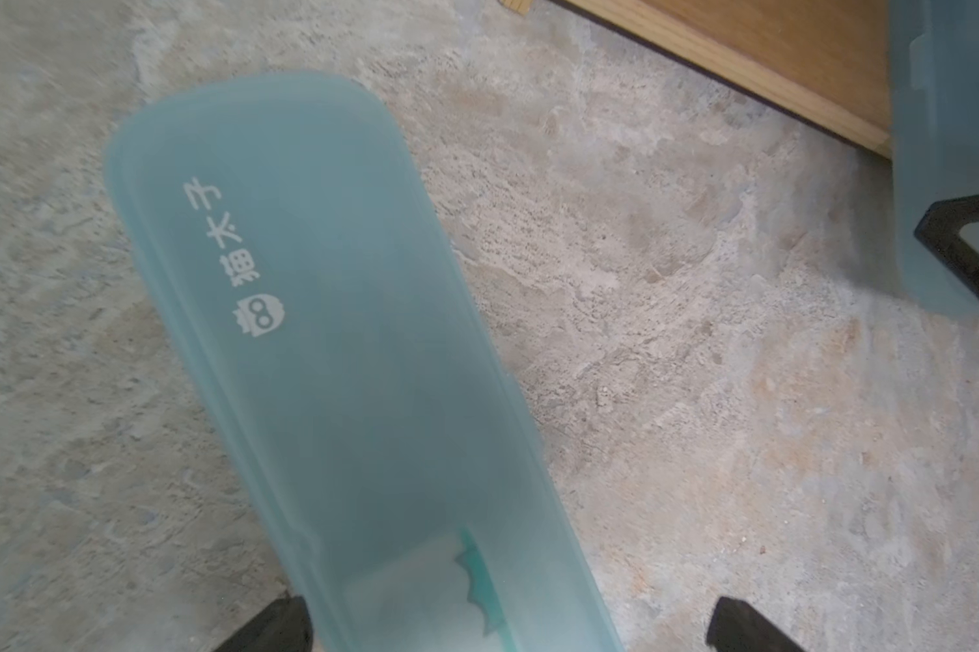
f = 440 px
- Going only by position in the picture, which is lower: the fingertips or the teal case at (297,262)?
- the fingertips
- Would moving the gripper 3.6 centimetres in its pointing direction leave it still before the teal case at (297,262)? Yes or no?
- yes
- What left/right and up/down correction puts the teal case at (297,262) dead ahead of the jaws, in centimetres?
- left by 6 centimetres / up by 6 centimetres
